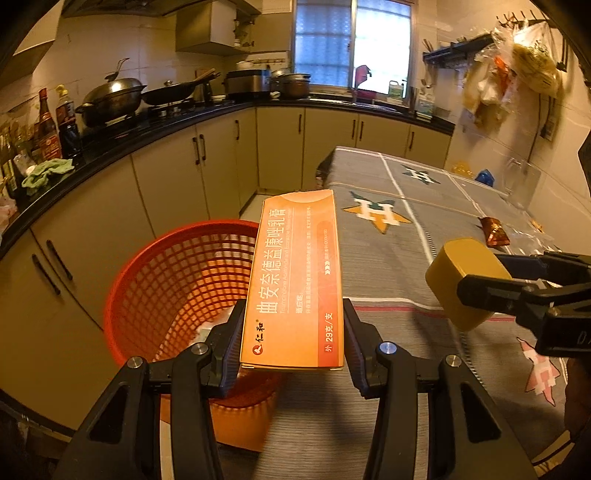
- How far away from the viewer does the long orange medicine box located at 296,273 sit? Roughly is fine.
- 11 cm
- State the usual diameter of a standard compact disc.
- 12 centimetres
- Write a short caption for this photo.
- Robot grippers at work in a kitchen
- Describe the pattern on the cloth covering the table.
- The grey cloth has fine stripes and is decorated with star-shaped figures.
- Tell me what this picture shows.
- A black gripper holds an orange box with Chinese text in a kitchen, while another gripper on the right holds a yellowish block above a cloth-covered table.
